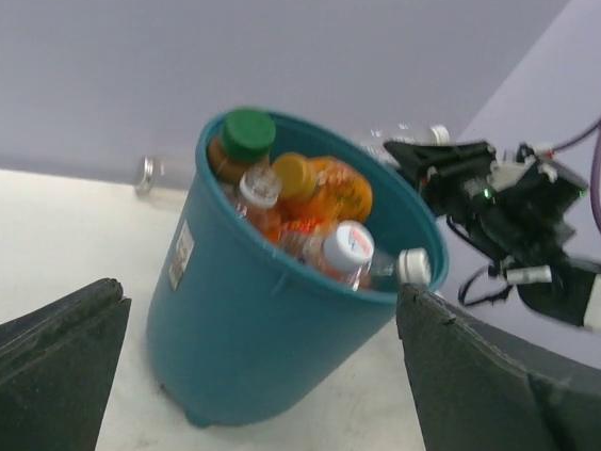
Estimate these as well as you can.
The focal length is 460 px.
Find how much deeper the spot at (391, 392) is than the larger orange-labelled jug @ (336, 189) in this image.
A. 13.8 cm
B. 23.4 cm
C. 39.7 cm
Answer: B
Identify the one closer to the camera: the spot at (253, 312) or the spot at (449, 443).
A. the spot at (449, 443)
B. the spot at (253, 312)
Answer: A
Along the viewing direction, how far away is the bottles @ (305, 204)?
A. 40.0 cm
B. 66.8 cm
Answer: A
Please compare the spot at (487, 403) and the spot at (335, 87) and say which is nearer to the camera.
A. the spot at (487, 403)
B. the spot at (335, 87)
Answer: A
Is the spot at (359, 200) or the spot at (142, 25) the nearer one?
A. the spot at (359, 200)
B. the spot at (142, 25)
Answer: A
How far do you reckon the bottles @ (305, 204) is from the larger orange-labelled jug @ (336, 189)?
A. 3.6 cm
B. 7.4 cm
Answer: A
